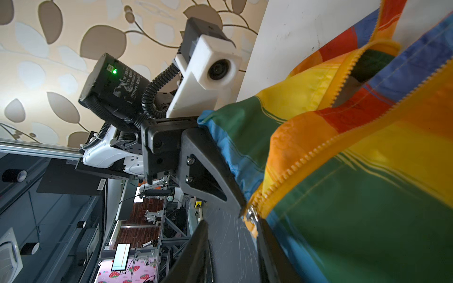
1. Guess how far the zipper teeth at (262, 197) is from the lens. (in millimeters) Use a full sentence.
The camera sees the zipper teeth at (262, 197) at a depth of 103 mm.
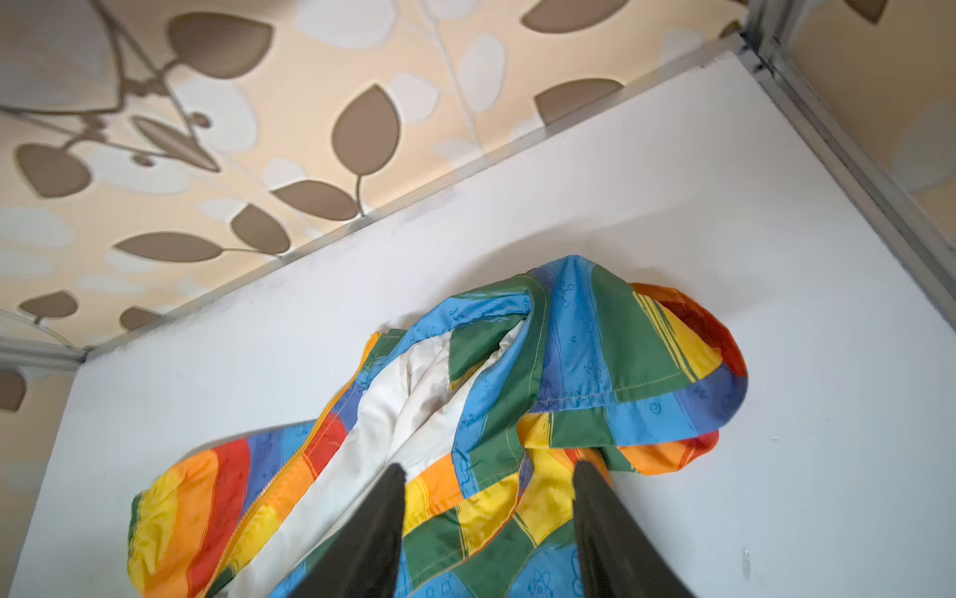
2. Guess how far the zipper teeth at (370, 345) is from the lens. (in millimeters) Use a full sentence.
The camera sees the zipper teeth at (370, 345) at a depth of 368 mm.
